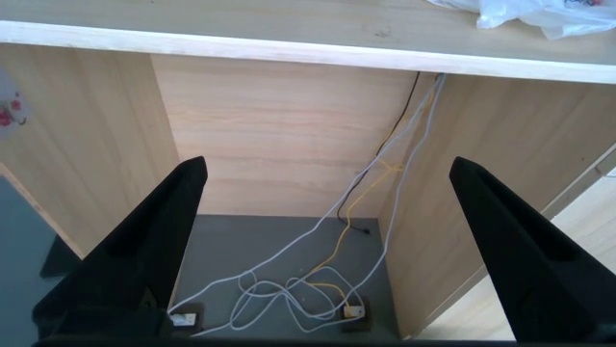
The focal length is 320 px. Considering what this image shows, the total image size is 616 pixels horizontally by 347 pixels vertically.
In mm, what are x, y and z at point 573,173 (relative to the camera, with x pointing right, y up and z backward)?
(394, 8, -483)

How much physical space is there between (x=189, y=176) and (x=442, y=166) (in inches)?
32.70

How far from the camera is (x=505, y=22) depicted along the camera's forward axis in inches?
12.56

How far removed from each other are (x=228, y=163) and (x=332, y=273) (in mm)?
542

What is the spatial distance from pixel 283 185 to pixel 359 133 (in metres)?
0.35

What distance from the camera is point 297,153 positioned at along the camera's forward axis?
106.3 cm

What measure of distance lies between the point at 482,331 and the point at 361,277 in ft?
1.34

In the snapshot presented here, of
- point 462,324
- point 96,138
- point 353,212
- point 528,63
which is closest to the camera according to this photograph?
point 528,63

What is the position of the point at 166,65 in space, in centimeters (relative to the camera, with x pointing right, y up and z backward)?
(-36.9, 29.1, -81.4)

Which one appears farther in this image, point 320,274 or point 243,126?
point 320,274

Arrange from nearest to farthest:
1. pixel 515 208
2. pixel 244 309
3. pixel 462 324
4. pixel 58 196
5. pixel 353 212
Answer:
pixel 515 208 → pixel 58 196 → pixel 462 324 → pixel 244 309 → pixel 353 212

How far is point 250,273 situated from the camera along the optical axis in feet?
3.77

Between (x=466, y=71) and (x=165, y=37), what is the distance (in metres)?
0.22

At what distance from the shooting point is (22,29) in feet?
0.72

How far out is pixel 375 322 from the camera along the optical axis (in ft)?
3.56

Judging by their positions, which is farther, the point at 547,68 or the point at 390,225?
the point at 390,225

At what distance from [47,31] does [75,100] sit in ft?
1.15

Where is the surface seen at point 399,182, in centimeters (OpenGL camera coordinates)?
(30.8, -1.2, -110.4)

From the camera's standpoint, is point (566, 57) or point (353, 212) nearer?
point (566, 57)

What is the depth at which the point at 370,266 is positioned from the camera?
1203mm

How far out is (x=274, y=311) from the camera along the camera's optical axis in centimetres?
107.9

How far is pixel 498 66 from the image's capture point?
0.798 feet

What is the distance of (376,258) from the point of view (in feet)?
4.01
